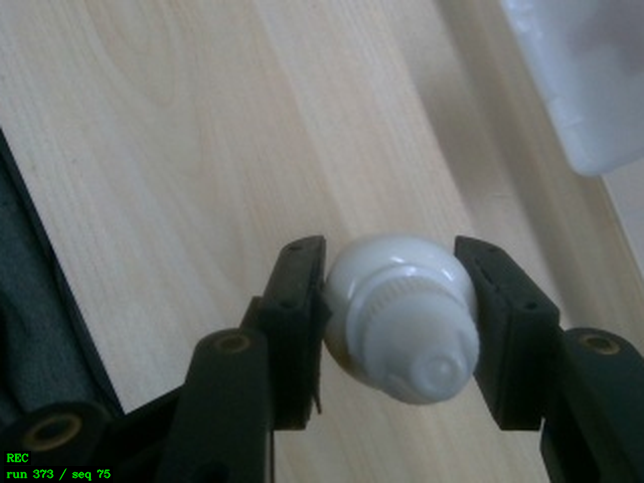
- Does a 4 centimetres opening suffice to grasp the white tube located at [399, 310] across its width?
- yes
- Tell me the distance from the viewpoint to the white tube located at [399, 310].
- about 7.3 centimetres
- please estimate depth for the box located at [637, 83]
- about 10.9 centimetres
